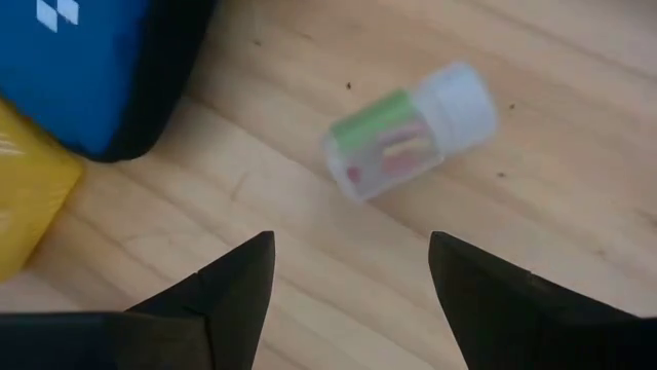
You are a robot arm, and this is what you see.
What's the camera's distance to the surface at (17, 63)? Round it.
13 cm from the camera.
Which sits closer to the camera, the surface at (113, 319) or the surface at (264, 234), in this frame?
The surface at (113, 319) is in front.
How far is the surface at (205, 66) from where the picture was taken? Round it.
That's 18 cm.
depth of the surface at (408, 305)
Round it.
The depth is 16 cm.
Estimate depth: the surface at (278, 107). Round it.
About 17 cm from the camera.
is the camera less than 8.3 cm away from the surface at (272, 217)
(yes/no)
no
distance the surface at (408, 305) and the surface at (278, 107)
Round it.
12 cm or so.
